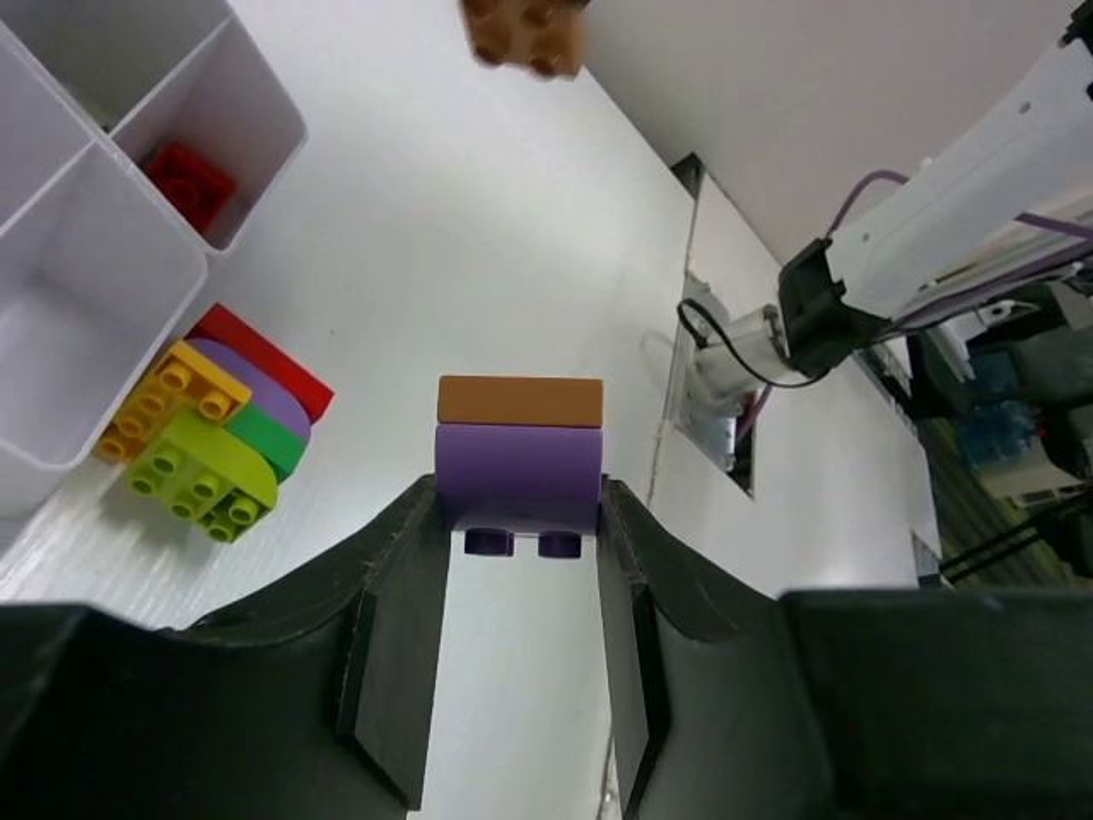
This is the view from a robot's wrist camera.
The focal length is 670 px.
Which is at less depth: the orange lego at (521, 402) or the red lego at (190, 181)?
The orange lego at (521, 402) and the red lego at (190, 181) differ in depth, and the closer of them is the orange lego.
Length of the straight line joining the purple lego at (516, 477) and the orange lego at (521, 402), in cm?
The distance separating the purple lego at (516, 477) and the orange lego at (521, 402) is roughly 1.4cm.
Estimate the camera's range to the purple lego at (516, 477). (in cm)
From the viewpoint of this photo, the purple lego at (516, 477) is 12.8cm away.
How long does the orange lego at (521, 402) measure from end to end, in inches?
The object referred to as the orange lego at (521, 402) is roughly 1.2in long.
